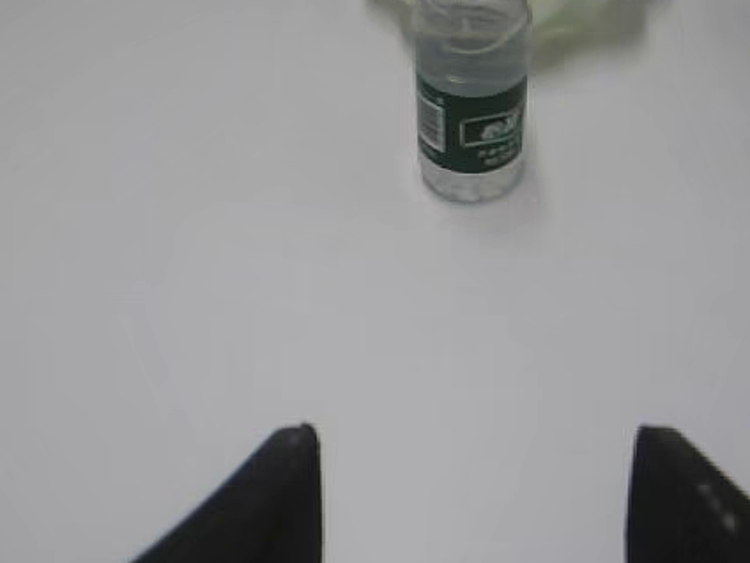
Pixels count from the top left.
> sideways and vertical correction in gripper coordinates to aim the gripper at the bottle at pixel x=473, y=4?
right by 5 mm, then up by 39 mm
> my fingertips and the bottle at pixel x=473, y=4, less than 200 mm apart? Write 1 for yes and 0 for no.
0
